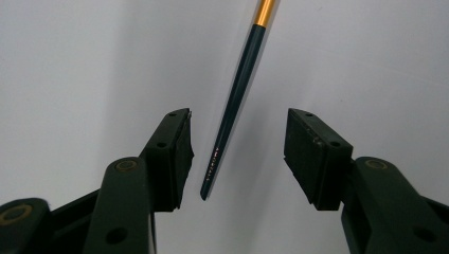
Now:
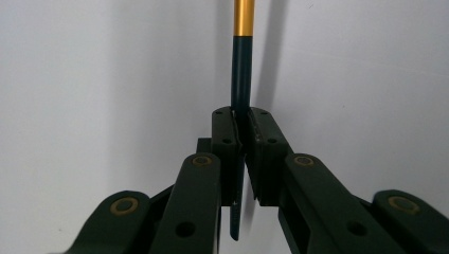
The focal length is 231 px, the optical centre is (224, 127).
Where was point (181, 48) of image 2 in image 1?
[200, 32]
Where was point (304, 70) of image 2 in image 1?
[309, 63]
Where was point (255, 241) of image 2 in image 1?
[248, 226]
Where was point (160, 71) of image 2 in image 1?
[177, 52]
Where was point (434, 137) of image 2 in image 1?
[418, 135]
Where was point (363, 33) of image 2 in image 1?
[363, 36]
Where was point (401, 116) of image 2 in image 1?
[391, 114]
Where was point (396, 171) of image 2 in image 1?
hidden
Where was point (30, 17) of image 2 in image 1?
out of view
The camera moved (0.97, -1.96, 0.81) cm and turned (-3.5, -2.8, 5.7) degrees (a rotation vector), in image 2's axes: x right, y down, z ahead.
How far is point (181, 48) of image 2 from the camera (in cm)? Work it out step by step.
In image 1: (200, 32)
Lens distortion: small
Without the rotation = (200, 32) rotated by (3.5, 2.8, -5.7) degrees = (201, 18)
Parallax in y = 18 - 48 = -30 px
Pixels from centre = 18 - 127 = -109 px
Depth = (focal length * move down - pixels from centre * move ahead) / parallax = (231 * (-1.96) - (-109) * 0.81) / (-30) = (-452.76 - (-88.29)) / (-30) = -364.47 / (-30) = 12.1 cm
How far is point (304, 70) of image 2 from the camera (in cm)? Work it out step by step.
In image 1: (309, 63)
Lens distortion: small
Without the rotation = (309, 63) rotated by (3.5, 2.8, -5.7) degrees = (316, 37)
Parallax in y = 37 - 70 = -33 px
Pixels from centre = 37 - 127 = -90 px
Depth = (focal length * move down - pixels from centre * move ahead) / parallax = (231 * (-1.96) - (-90) * 0.81) / (-33) = (-452.76 - (-72.9)) / (-33) = -379.86 / (-33) = 11.5 cm
